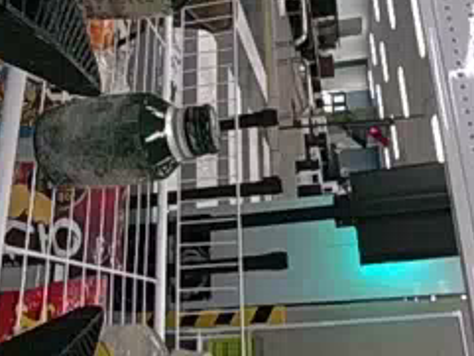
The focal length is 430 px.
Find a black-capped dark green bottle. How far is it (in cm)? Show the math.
Location: (99, 138)
Endpoints: (34, 139), (219, 139)
Size in the image = 219 - 34 = 185 px
Real size ≈ 13.5 cm
Depth = focal length × real size / size in the image = 430 × 13.5 / 185 = 31.4 cm
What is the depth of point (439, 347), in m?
1.814
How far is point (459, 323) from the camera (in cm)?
182.3
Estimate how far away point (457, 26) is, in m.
0.526
